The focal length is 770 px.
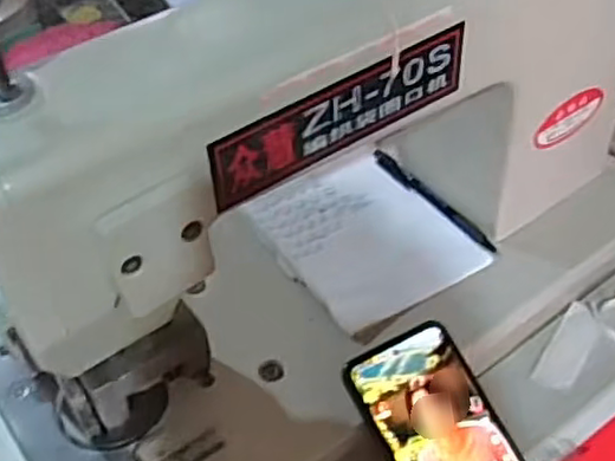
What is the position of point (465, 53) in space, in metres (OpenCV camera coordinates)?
(0.088, -0.099, 0.439)

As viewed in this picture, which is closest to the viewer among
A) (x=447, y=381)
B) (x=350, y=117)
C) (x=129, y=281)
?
(x=129, y=281)

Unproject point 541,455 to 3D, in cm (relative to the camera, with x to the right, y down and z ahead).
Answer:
(15.6, 15.2, 52.5)

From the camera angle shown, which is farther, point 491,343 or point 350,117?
point 491,343

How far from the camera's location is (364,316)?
548mm

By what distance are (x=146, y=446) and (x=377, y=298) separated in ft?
0.632

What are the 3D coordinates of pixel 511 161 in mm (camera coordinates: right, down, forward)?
(140, -47, 540)

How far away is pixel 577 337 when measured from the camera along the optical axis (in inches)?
23.27

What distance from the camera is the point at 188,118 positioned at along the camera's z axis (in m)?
0.344

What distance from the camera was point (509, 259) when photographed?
57.9cm

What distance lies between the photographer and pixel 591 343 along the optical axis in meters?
0.587

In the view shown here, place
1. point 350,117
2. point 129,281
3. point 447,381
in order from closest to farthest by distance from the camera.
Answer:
point 129,281, point 350,117, point 447,381

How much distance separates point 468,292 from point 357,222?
4.02 inches

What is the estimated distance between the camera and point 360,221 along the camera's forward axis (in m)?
0.608

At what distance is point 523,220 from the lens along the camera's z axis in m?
0.582

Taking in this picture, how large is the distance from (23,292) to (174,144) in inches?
3.72

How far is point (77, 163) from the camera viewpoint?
12.68 inches

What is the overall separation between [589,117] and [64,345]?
403 mm

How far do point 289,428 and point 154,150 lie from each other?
0.232m

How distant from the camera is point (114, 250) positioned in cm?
34.7

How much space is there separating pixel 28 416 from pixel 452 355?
28.3cm
